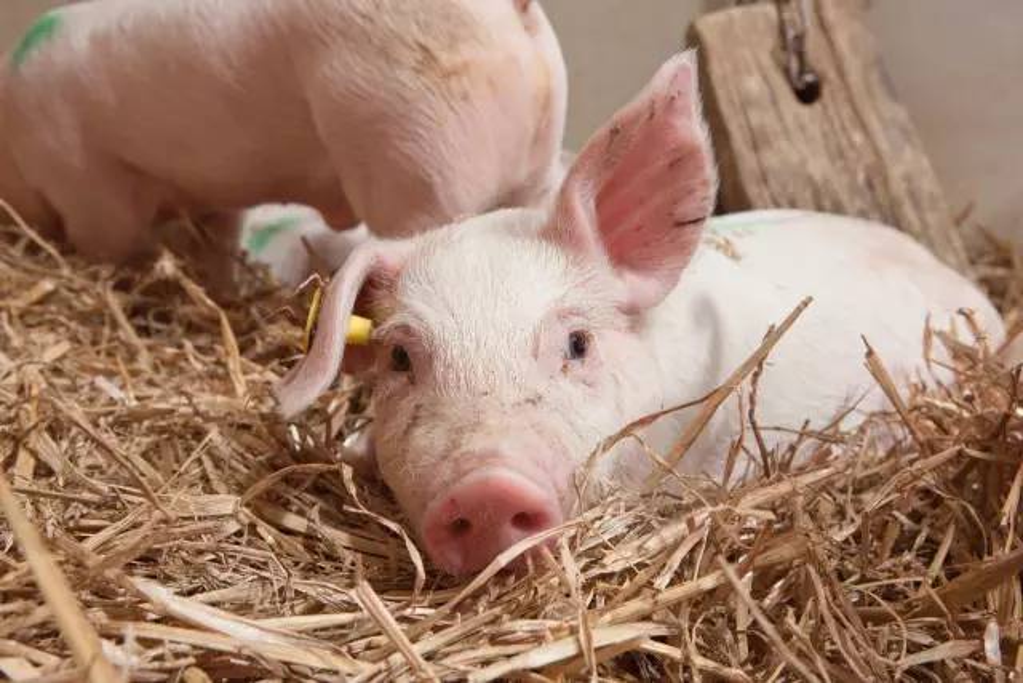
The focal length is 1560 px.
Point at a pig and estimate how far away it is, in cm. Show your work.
Location: (609, 328)
Edges: (283, 411), (923, 251)
Size in the image = sqrt((923 - 283)^2 + (411 - 251)^2) = 660 px
Actual size: about 30.0 cm
Depth = focal length * actual size / size in the image = 1560 * 30.0 / 660 = 70.9 cm
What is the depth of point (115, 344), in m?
0.931
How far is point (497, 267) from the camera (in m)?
0.693
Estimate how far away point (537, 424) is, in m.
0.651
